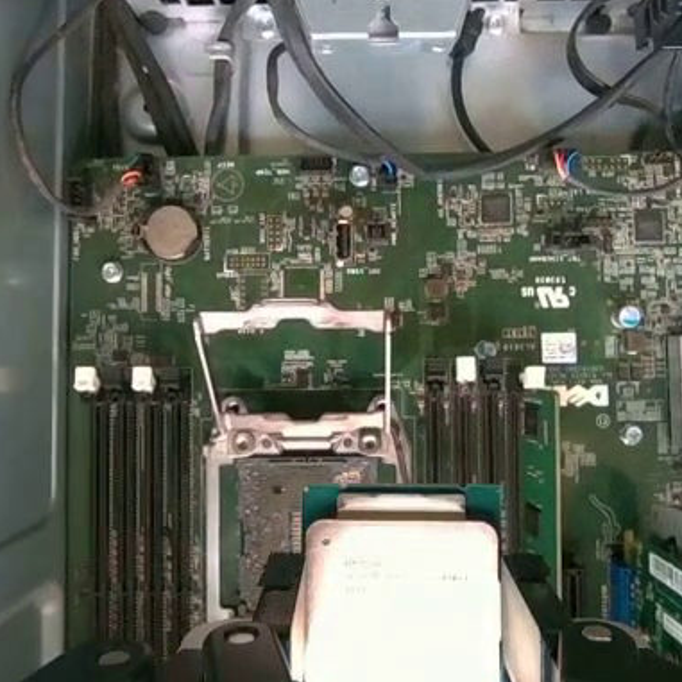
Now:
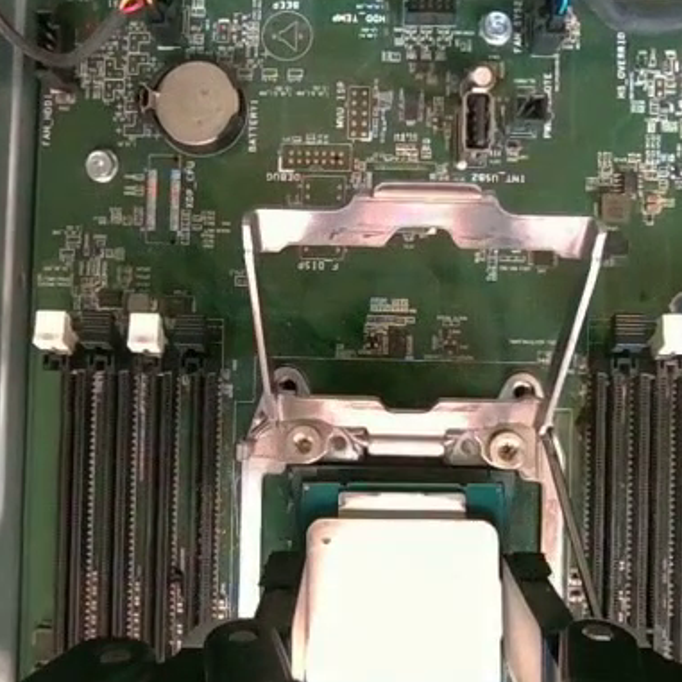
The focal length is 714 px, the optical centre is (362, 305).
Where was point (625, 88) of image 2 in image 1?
[443, 211]
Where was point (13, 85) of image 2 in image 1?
[55, 224]
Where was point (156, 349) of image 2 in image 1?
[149, 389]
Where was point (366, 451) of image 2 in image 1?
[282, 448]
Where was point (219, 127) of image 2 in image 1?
[185, 247]
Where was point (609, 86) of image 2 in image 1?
[432, 210]
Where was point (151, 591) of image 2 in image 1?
[150, 542]
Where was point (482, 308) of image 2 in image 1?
[356, 354]
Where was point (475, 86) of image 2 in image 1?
[341, 219]
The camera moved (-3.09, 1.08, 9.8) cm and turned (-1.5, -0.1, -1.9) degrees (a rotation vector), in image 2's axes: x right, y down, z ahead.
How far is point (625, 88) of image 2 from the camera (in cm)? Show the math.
Same point in image 1: (443, 211)
Lens distortion: small
With the camera's turn undone = (443, 211) rotated by (1.5, 0.1, 1.9) degrees = (448, 195)
Disparity in x = 448 - 625 = -177 px
Pixels from centre = 448 - 362 = 86 px
Depth = (focal length * move right - pixels from centre * move ahead) / disparity = (714 * (-3.09) - 86 * 9.8) / (-177) = (-2206.26 - 842.8) / (-177) = -3049.06 / (-177) = 17.2 cm
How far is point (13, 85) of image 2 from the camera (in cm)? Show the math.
Same point in image 1: (55, 224)
Lens distortion: small
With the camera's turn undone = (55, 224) rotated by (1.5, 0.1, 1.9) degrees = (59, 195)
Disparity in y = 195 - 85 = 110 px
Pixels from centre = 195 - 305 = -110 px
Depth = (focal length * move down - pixels from centre * move ahead) / disparity = (714 * 1.08 - (-110) * 9.8) / 110 = (771.12 - (-1078)) / 110 = 1849.12 / 110 = 16.8 cm
